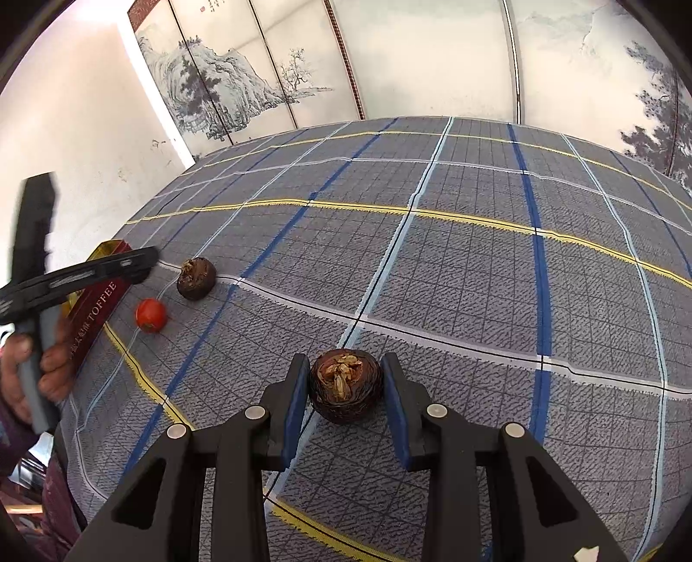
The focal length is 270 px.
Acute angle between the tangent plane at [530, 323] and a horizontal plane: 0 degrees
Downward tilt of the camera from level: 45 degrees
